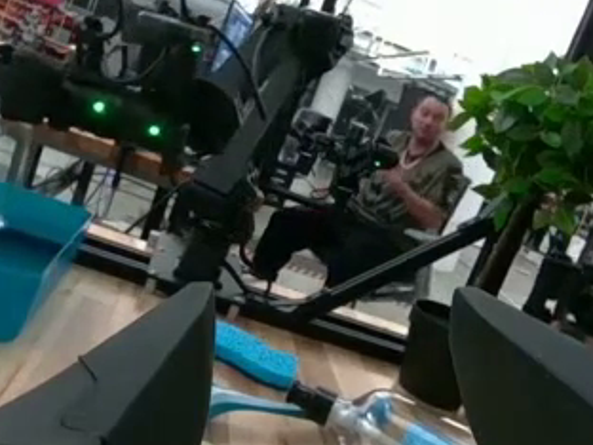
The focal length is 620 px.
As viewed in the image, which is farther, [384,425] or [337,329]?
[337,329]

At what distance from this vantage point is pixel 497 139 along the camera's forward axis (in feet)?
2.241

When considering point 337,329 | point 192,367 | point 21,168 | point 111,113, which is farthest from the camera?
point 21,168

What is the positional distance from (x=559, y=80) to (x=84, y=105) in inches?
19.14

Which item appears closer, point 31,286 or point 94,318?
point 31,286

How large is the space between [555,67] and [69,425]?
0.707 m

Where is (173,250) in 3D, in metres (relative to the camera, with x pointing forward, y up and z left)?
(0.837, -0.037, 0.167)

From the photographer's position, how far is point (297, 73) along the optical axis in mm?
772

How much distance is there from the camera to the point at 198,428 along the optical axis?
0.092 meters

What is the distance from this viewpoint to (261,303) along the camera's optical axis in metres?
0.803

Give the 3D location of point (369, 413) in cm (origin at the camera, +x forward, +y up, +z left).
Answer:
(61.1, -18.8, -7.2)

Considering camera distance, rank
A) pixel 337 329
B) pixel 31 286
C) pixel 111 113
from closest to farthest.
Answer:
pixel 31 286
pixel 111 113
pixel 337 329

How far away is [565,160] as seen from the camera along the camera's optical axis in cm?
63.7

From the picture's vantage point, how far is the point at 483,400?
3.64 inches

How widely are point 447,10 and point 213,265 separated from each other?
14.095 ft

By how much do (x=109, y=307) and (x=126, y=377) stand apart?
2.075 ft

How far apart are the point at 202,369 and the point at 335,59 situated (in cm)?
73.8

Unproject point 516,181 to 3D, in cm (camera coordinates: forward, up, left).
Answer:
(67.6, 4.5, -24.0)

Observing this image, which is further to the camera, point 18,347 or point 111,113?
point 111,113

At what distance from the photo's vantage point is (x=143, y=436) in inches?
2.66

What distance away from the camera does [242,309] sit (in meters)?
0.801

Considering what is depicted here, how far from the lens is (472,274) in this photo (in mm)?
793

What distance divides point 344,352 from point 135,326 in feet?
2.421
